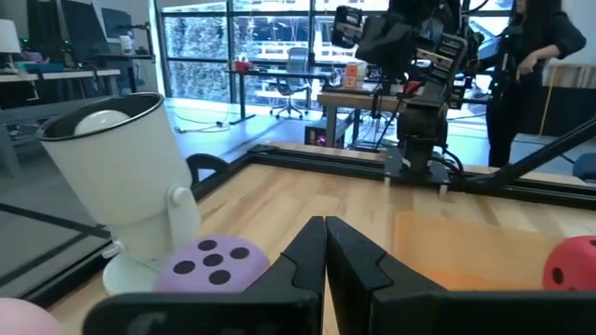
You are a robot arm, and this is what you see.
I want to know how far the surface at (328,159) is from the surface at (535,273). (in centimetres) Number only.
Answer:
44
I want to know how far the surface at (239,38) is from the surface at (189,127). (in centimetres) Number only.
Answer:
165
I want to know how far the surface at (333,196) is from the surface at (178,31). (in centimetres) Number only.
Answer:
530
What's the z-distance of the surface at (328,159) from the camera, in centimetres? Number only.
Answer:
71
